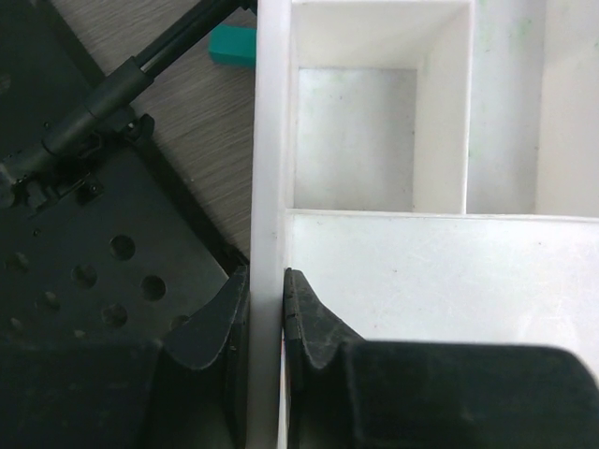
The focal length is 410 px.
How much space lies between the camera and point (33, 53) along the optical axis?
12.52 inches

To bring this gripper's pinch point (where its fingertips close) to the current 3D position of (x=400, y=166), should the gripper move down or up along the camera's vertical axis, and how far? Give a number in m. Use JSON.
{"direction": "up", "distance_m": 0.048}

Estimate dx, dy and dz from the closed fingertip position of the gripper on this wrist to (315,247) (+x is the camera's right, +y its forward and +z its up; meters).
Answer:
(0.020, 0.029, 0.009)

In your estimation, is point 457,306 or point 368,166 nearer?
point 457,306

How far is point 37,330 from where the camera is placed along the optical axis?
0.340 meters

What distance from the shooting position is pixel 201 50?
0.362 meters

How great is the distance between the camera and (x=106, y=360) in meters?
0.032

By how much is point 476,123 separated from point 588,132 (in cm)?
4.5

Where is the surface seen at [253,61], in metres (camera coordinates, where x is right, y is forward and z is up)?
(-0.041, 0.349, 0.142)

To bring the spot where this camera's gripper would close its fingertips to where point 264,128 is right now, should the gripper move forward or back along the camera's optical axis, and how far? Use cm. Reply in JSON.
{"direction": "back", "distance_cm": 3.5}

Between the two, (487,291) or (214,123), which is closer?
(487,291)

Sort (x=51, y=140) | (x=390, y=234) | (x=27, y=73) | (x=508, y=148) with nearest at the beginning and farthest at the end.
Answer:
(x=390, y=234) < (x=508, y=148) < (x=51, y=140) < (x=27, y=73)

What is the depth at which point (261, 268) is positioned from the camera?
11.5 centimetres

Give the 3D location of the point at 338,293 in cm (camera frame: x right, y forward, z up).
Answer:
(1.7, 18.0, -3.0)

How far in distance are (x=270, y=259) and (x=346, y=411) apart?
79mm

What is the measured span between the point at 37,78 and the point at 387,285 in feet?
1.074

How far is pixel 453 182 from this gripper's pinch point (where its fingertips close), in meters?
0.095

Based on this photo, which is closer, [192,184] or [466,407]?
[466,407]

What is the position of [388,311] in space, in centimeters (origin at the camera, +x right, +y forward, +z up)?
(3.9, 18.1, -3.8)

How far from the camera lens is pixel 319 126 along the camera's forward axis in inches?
8.33

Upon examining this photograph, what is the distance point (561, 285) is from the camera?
0.186 metres

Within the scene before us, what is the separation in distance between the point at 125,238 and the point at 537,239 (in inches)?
11.68

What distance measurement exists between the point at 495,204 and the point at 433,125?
50 millimetres

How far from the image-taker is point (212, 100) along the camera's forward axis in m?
0.365

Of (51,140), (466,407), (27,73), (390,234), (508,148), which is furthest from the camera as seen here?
(27,73)

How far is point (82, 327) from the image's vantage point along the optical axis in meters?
0.341

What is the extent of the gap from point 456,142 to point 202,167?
0.245 m
